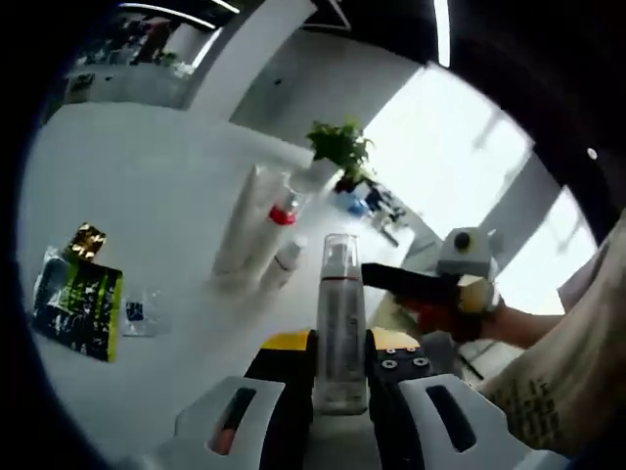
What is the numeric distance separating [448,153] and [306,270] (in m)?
2.196

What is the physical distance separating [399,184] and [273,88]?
2292mm

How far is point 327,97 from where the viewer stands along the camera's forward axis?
2213 mm

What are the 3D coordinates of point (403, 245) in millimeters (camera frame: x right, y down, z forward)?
(401, 25, 1133)

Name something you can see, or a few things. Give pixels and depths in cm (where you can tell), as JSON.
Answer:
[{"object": "gold packet", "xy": [87, 240]}, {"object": "small clear packet", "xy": [142, 313]}, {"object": "red-collared spray bottle", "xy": [285, 211], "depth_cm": 25.6}, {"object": "white table", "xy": [147, 196]}, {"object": "potted plant", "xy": [340, 148], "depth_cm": 93.4}, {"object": "dark foil sachet", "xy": [78, 304]}]

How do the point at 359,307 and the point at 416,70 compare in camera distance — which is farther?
the point at 416,70

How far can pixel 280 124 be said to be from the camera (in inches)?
97.93

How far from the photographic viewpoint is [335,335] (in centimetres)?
10.2

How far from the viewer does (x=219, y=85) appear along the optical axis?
1693 mm

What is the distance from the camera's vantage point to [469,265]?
0.198 metres

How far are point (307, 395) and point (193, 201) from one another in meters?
0.411

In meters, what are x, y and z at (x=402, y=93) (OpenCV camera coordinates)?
(0.828, -1.751, 1.911)

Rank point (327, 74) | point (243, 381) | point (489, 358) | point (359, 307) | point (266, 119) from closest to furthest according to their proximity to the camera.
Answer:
point (243, 381), point (359, 307), point (489, 358), point (327, 74), point (266, 119)

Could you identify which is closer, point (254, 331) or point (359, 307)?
point (359, 307)

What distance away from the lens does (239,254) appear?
9.42 inches

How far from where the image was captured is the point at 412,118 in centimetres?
194.8

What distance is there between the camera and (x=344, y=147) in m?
0.937

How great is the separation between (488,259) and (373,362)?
191mm
